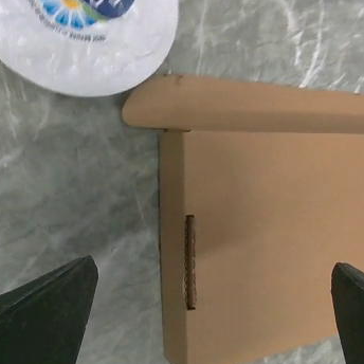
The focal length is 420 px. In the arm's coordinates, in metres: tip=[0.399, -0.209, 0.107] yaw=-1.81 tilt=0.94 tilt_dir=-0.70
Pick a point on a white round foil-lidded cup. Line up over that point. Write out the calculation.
White round foil-lidded cup: at (67, 16)
Going straight down, the gripper lands at: (132, 242)
Gap right in the image ≈ -0.044 m
Gap up in the image ≈ 0.088 m
Image right, in the arm's axes = (cos(yaw), sin(yaw)) = (cos(-1.81), sin(-1.81)) = (-0.237, -0.972)
Image up, in the arm's axes = (-sin(yaw), cos(yaw)) = (0.972, -0.237)
Move = gap right × image right + gap up × image up = -0.044 × (-0.237, -0.972) + 0.088 × (0.972, -0.237) = (0.096, 0.022) m
Goal = tip + move = (0.399, -0.209) + (0.096, 0.022) = (0.495, -0.187) m
Length of the move = √(0.096² + 0.022²) = 0.098 m
Already lined up (within 0.02 m)? 0.098 ≥ 0.02, so no
